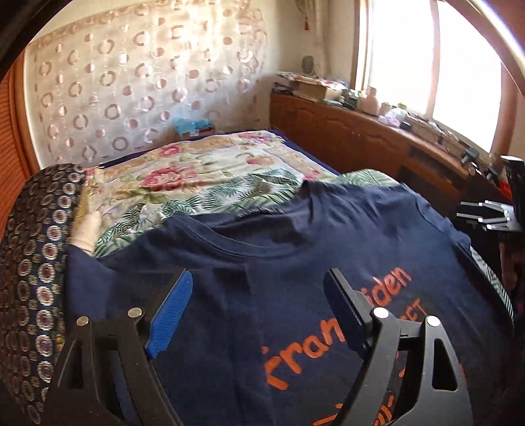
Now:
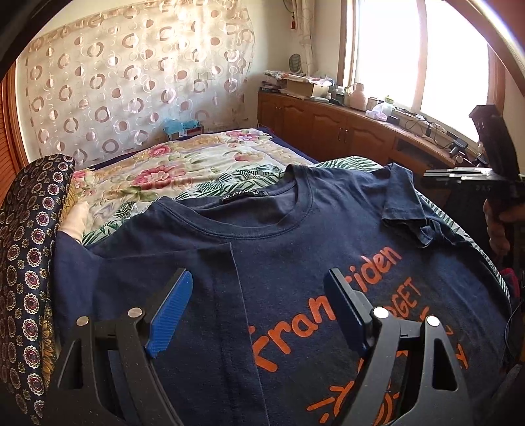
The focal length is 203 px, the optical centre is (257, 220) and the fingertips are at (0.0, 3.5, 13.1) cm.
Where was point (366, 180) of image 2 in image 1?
[380, 196]
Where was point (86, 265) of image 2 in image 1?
[99, 279]
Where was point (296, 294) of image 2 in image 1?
[308, 316]
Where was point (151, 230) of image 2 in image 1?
[166, 246]
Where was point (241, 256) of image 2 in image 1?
[256, 276]
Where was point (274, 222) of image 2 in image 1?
[288, 241]
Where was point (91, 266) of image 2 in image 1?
[104, 280]
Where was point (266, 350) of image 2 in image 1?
[278, 370]
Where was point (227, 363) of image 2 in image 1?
[239, 380]
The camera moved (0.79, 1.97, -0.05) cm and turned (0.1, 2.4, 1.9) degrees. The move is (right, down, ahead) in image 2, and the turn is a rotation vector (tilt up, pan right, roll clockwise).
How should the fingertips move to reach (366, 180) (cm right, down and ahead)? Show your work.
In image 1: (380, 196)
Lens distortion: too large to triangulate
Depth ≈ 29.8 cm
Right of the camera ≈ 18.2 cm
Down from the camera ≈ -6.7 cm
From the fingertips = (right, down, depth) - fingertips = (18.2, -6.7, 29.8) - (0.0, 3.5, 13.1) = (18.2, -10.2, 16.7) cm
Between the fingers? no
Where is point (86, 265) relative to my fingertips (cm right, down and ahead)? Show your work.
In image 1: (99, 279)
Lens distortion: too large to triangulate
Depth ≈ 13.2 cm
Right of the camera ≈ -15.5 cm
Down from the camera ≈ 4.1 cm
From the fingertips = (right, down, depth) - fingertips = (-15.5, 4.1, 13.2) - (0.0, 3.5, 13.1) = (-15.5, 0.6, 0.1) cm
Between the fingers? no
